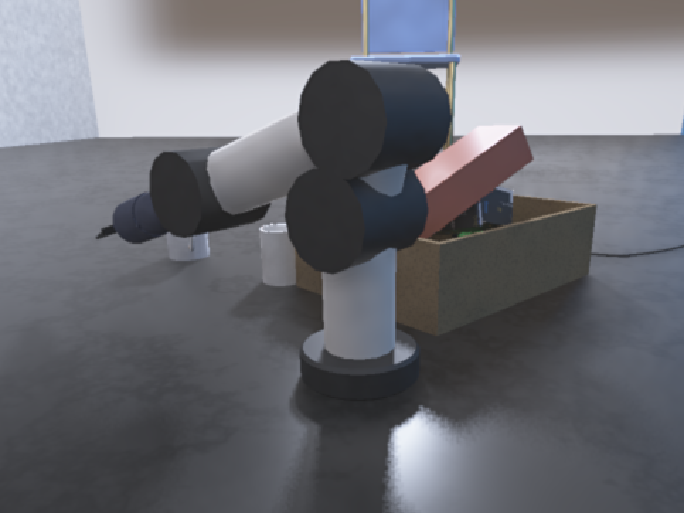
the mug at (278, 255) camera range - 93.1 cm
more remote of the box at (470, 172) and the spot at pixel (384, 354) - the box at (470, 172)
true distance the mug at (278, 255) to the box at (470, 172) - 32.8 cm
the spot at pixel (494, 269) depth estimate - 78.1 cm
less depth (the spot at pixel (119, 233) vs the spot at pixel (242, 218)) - the spot at pixel (242, 218)
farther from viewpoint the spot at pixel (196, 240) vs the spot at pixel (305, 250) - the spot at pixel (196, 240)
